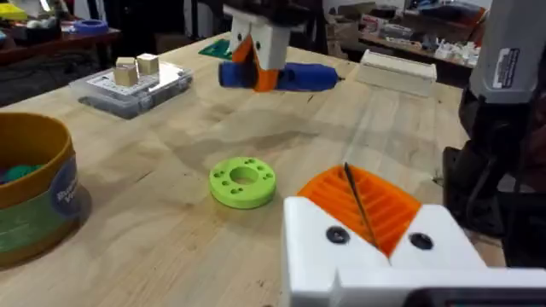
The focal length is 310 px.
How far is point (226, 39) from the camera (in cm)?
107.2
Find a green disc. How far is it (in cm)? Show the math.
Location: (241, 176)
Edges: (210, 182), (275, 182)
Size in pixels = 275 − 210 = 65 px
Physical size ≈ 9.3 cm
Distance from the camera = focal length × physical size / size in pixels = 310 × 9.3 / 65 = 44.4 cm
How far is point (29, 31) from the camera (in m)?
1.126
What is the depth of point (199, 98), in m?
0.696
